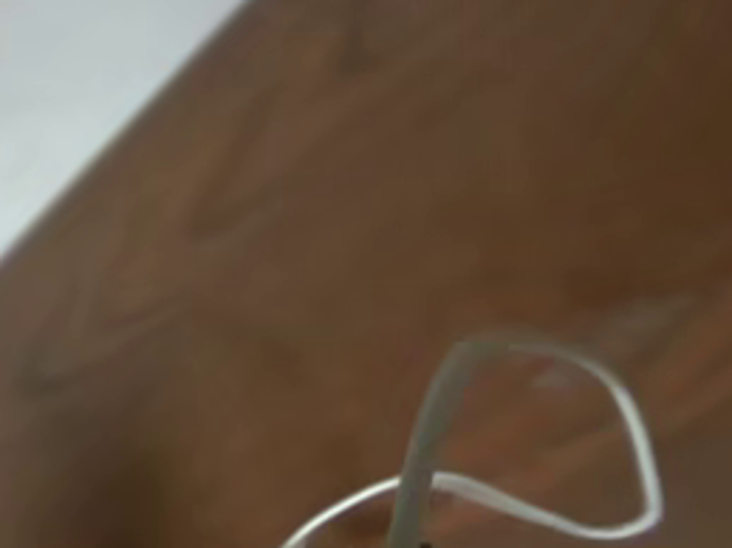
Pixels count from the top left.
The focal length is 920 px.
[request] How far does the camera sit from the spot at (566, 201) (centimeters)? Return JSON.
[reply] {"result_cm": 42.3}
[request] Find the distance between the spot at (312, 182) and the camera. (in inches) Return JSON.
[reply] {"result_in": 20.4}
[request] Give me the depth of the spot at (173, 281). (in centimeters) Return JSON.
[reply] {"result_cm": 57.4}
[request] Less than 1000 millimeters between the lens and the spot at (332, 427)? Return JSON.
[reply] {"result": true}
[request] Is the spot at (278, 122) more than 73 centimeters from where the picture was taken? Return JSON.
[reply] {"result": false}
